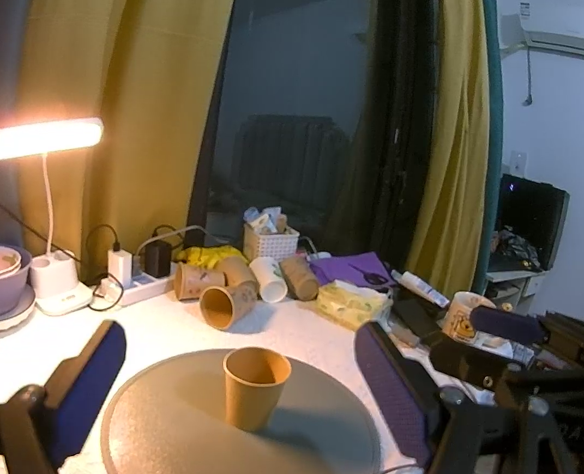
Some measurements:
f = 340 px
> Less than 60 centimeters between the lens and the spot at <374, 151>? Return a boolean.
False
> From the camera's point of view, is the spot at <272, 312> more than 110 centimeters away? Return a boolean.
False
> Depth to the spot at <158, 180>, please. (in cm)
59.6 centimeters.
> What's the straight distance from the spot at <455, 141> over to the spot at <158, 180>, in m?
Approximately 1.088 meters.
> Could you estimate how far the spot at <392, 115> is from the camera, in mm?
That's 1227 millimeters.
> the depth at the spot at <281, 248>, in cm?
The spot at <281, 248> sits about 73.4 centimeters away.
